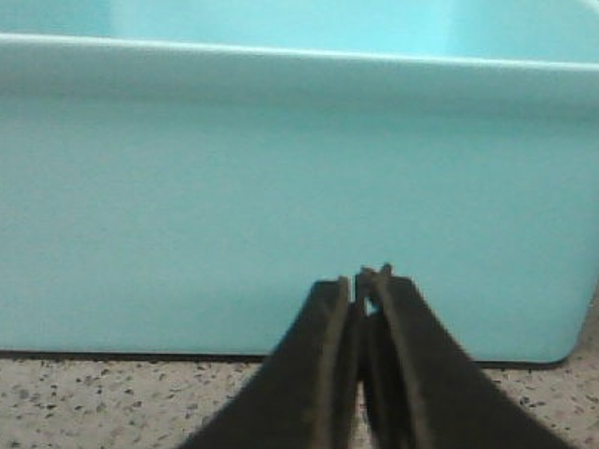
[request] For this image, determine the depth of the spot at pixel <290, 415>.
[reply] 7.9cm or so.
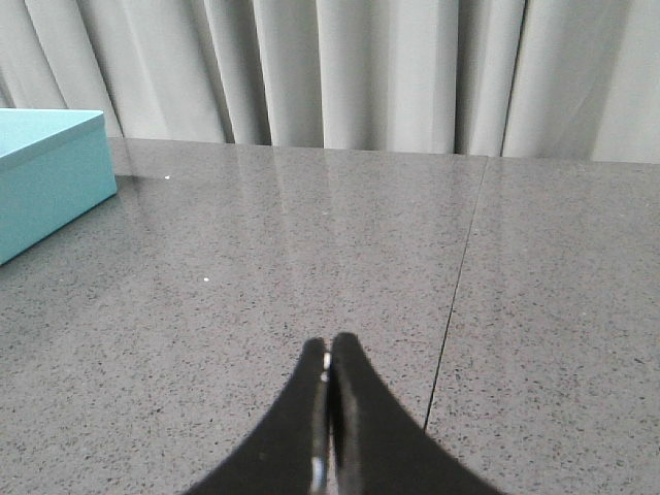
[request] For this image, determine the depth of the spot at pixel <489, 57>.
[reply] 61.1cm or so.
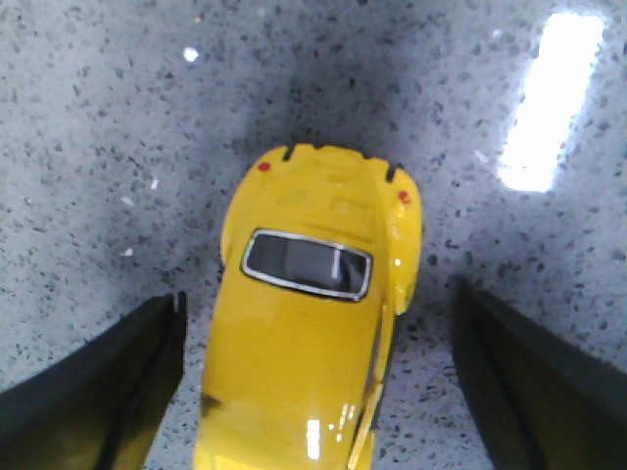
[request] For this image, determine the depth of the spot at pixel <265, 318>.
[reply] 9.4cm or so.
